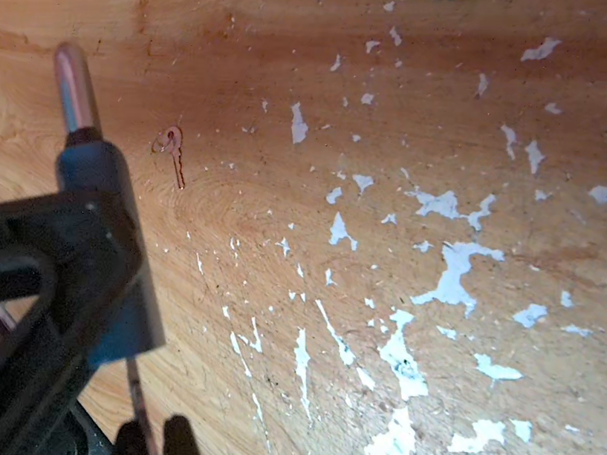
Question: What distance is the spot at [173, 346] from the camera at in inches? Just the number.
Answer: 12

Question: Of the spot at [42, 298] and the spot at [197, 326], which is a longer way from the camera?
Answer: spot at [197, 326]

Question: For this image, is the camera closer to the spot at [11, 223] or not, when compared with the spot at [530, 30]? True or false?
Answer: true

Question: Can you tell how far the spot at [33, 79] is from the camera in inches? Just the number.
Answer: 17

